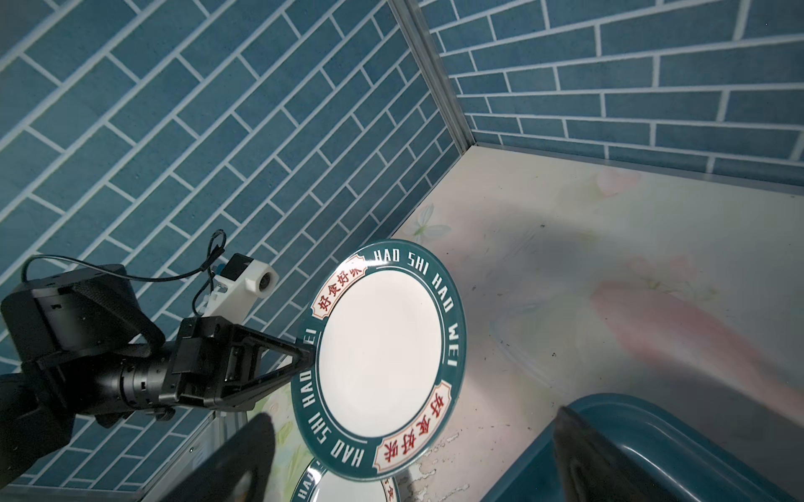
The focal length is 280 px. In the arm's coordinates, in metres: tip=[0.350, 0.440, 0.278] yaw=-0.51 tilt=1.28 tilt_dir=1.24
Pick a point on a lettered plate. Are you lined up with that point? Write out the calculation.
Lettered plate: pixel (383, 326)
Going straight down, the gripper lands: below the picture
Offset right in the picture ≈ -0.075 m
Offset up in the picture ≈ 0.105 m
Picture right, in the arm's axes = (cos(yaw), sin(yaw)) = (cos(-0.51), sin(-0.51)) = (0.873, -0.488)
Picture up, in the arm's axes = (-sin(yaw), cos(yaw)) = (0.488, 0.873)
Move = offset right × picture right + offset up × picture up = -0.075 × (0.873, -0.488) + 0.105 × (0.488, 0.873) = (-0.014, 0.128) m
New position = tip + move = (0.350, 0.440) + (-0.014, 0.128) = (0.336, 0.568) m
Distance to move = √((-0.014)² + 0.128²) = 0.129 m
Lined up (within 0.02 m)? 0.129 ≥ 0.02, so no
